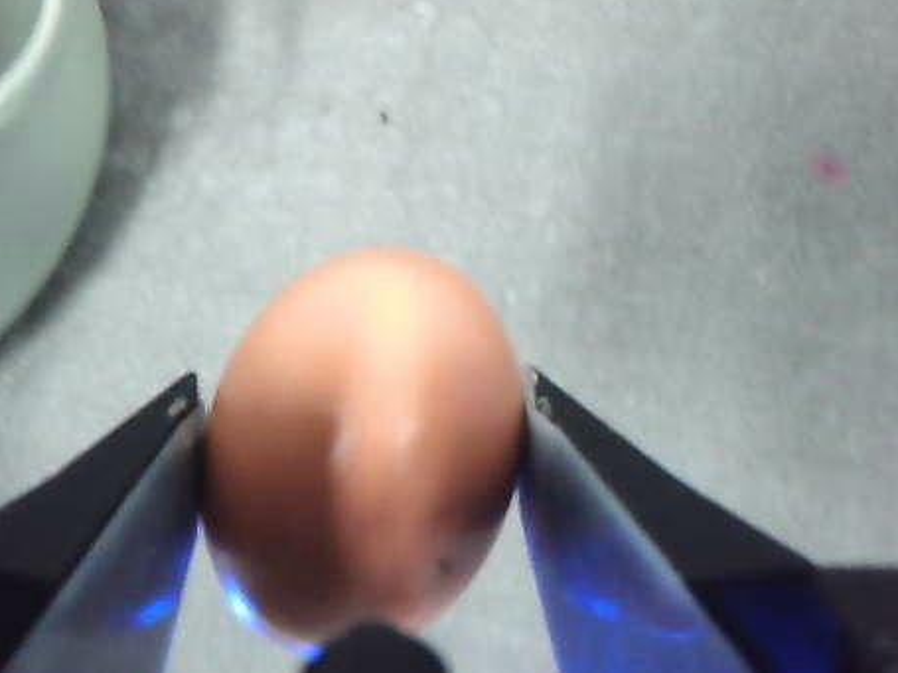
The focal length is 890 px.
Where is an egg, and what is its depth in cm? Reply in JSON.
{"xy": [366, 429], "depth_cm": 10.1}
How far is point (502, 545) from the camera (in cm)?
30.0
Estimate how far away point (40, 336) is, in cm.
34.8
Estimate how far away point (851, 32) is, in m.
0.323
